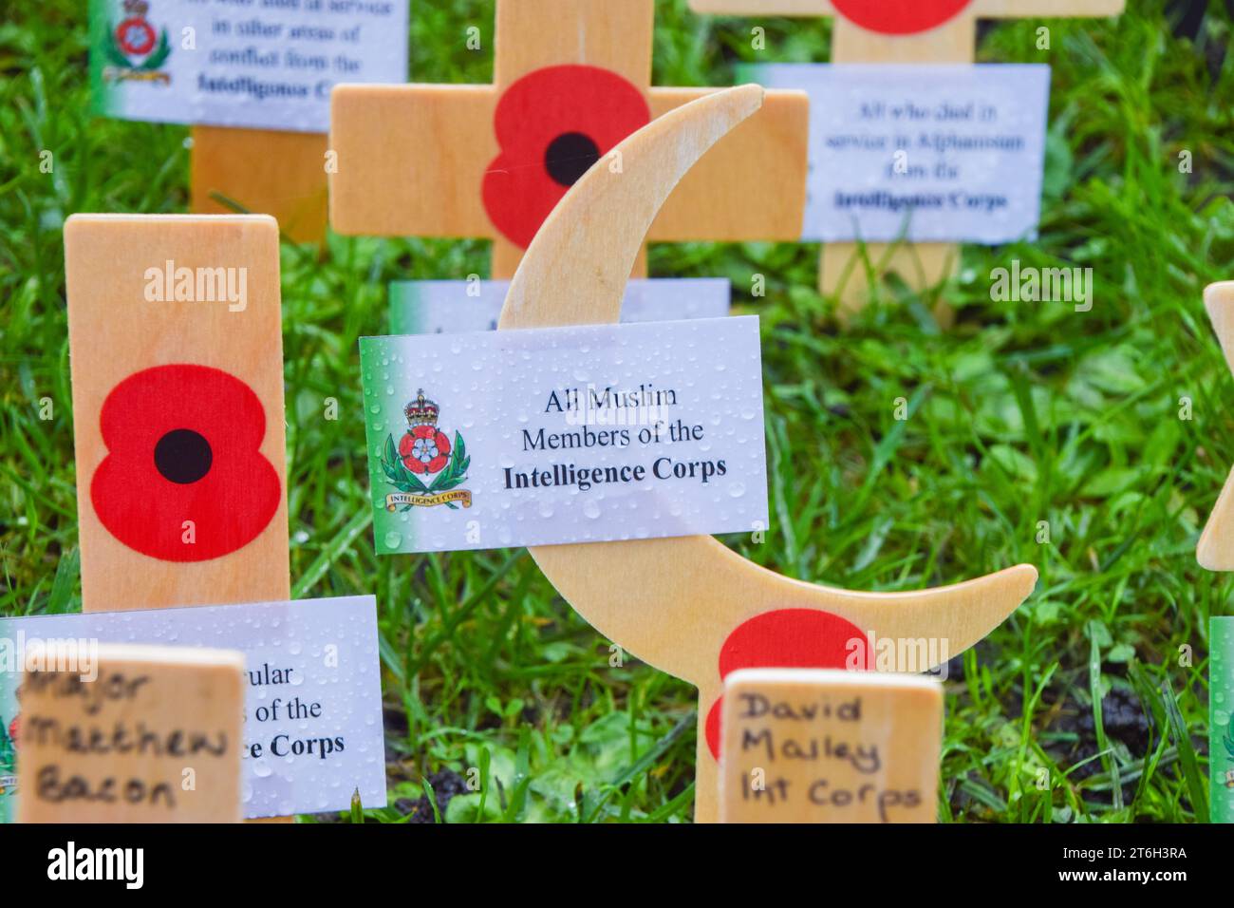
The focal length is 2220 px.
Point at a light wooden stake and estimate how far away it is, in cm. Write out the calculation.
Location: (701, 575)
Edges: (583, 179), (716, 817)
Span in pixels = sqrt((716 - 583)**2 + (817 - 179)**2) = 652 px
Physical span ~ 7.7 cm
Distance = focal length * physical span / span in pixels = 2220 * 7.7 / 652 = 26.2 cm
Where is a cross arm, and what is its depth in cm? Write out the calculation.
Location: (411, 160)
Edges: (329, 181), (494, 138)
Span in pixels = sqrt((494 - 329)**2 + (181 - 138)**2) = 171 px
Physical span ~ 2.5 cm
Distance = focal length * physical span / span in pixels = 2220 * 2.5 / 171 = 32.5 cm
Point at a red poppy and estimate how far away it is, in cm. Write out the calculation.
Location: (184, 464)
Edges: (167, 366), (201, 558)
Span in pixels = sqrt((201 - 167)**2 + (558 - 366)**2) = 195 px
Physical span ~ 2.3 cm
Distance = focal length * physical span / span in pixels = 2220 * 2.3 / 195 = 26.2 cm
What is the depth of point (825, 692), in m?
0.217
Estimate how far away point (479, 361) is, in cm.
25.7
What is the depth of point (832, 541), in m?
0.339
